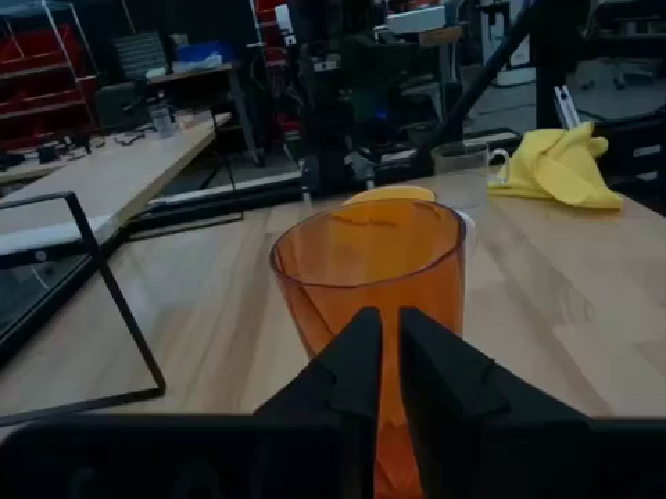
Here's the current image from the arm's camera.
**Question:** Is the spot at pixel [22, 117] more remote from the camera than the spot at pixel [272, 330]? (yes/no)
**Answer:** yes

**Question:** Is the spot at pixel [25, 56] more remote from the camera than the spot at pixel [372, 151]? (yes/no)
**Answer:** yes

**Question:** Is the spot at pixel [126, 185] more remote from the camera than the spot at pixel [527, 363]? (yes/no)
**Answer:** yes

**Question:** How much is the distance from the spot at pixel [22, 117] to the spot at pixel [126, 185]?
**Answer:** 409.8 centimetres

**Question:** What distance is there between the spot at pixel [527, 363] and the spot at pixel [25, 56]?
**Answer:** approx 457.4 centimetres

